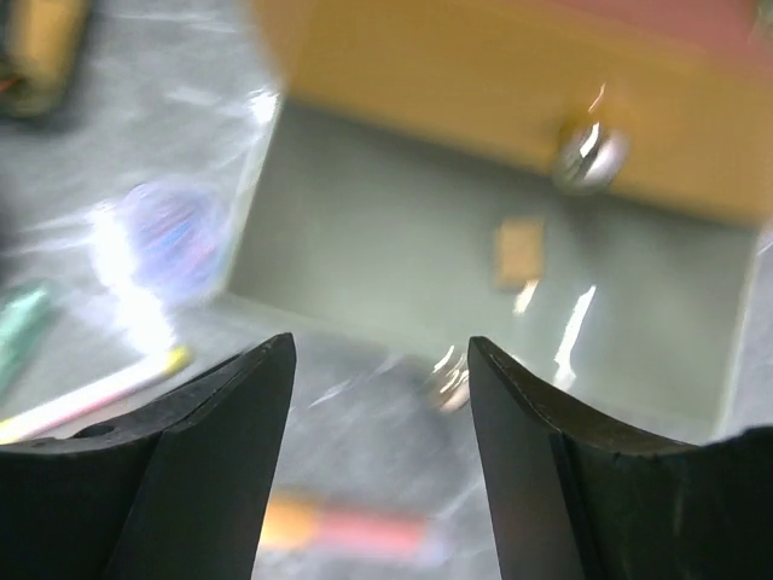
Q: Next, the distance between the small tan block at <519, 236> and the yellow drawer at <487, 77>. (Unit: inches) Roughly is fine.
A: roughly 6 in
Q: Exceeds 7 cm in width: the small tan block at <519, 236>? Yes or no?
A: no
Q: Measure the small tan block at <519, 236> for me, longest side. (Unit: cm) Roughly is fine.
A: Probably 4 cm.
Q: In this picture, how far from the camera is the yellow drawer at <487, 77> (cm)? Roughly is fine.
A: Approximately 13 cm.
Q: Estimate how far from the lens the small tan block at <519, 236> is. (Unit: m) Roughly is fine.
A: The camera is 0.28 m from the small tan block at <519, 236>.
